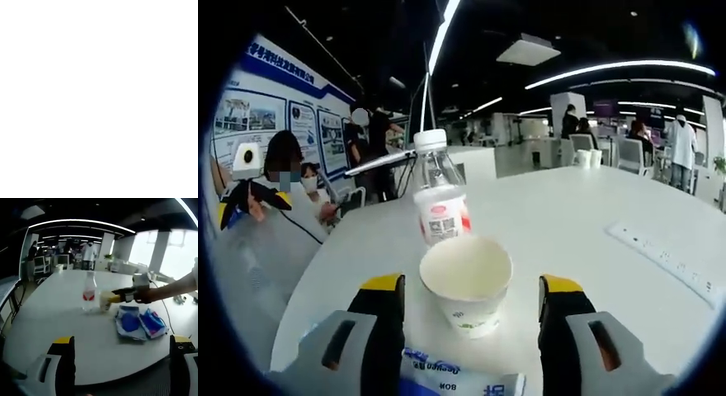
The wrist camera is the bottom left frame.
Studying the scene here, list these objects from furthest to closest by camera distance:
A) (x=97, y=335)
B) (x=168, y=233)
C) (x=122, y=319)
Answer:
1. (x=168, y=233)
2. (x=122, y=319)
3. (x=97, y=335)

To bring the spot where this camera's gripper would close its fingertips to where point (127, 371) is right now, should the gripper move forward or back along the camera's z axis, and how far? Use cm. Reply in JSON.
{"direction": "forward", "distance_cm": 4.3}

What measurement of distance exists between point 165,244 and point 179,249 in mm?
649

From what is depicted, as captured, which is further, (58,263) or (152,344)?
(58,263)

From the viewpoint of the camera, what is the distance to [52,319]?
0.315 meters

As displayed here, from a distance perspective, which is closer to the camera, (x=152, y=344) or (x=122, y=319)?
(x=152, y=344)

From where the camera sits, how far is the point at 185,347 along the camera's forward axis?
0.146 feet

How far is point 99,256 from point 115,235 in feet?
5.936

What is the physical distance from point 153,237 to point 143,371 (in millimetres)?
4063

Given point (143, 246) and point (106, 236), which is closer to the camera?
point (143, 246)

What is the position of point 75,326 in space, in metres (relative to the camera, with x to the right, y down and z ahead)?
(-0.091, 0.106, 0.306)

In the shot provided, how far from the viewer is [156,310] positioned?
45.5 cm

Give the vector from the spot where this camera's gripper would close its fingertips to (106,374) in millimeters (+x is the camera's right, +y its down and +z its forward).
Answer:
(-22, 143, 39)

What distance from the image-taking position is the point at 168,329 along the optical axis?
29.6cm

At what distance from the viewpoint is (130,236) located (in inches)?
156.79

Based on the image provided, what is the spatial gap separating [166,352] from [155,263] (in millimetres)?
3256

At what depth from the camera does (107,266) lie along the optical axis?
3.311 metres

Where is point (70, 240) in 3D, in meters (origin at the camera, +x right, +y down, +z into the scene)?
(-1.233, -2.179, 2.807)

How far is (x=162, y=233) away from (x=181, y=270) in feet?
5.611

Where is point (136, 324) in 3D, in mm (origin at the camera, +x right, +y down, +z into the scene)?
(150, 114, 324)

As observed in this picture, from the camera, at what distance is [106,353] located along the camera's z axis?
0.220 metres

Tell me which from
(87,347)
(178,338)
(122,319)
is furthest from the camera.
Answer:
(122,319)

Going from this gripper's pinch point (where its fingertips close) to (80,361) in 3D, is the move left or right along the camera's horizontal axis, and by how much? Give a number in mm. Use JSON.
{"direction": "left", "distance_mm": 90}

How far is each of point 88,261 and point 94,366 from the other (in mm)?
2942

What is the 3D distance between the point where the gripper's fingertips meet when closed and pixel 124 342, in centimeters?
17.8

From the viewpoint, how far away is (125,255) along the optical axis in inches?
175.04

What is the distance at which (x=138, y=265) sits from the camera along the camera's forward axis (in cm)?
219.2
